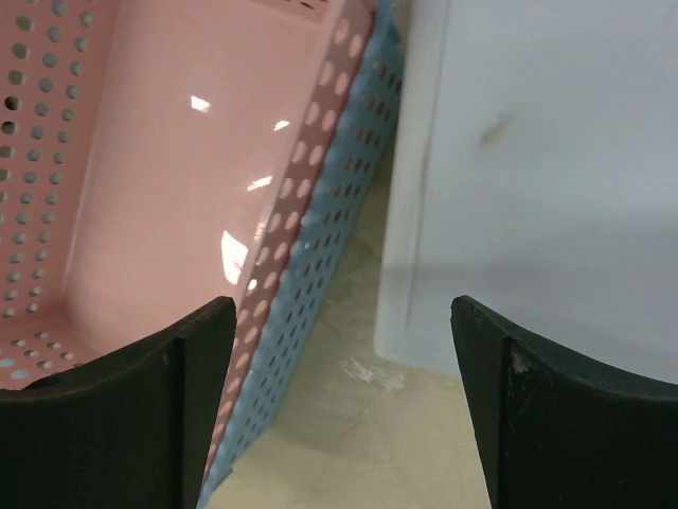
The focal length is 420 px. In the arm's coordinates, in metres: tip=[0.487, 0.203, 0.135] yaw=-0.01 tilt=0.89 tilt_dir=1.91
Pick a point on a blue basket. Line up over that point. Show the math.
Blue basket: pixel (366, 127)
Going straight down, the gripper lands at: (371, 292)
Error right in the image: about -0.011 m
Error up in the image: about 0.075 m
Image right, in the arm's axes = (cos(yaw), sin(yaw)) = (cos(-0.01), sin(-0.01)) = (1.000, -0.010)
Image up, in the arm's axes = (-sin(yaw), cos(yaw)) = (0.010, 1.000)
Move = error right * image right + error up * image up = -0.011 * (1.000, -0.010) + 0.075 * (0.010, 1.000) = (-0.010, 0.075) m
Goal = tip + move = (0.487, 0.203) + (-0.010, 0.075) = (0.477, 0.278) m
Length of the move = sqrt((-0.010)^2 + 0.075^2) = 0.076 m
Lined up already (within 0.02 m)? 0.076 >= 0.02, so no
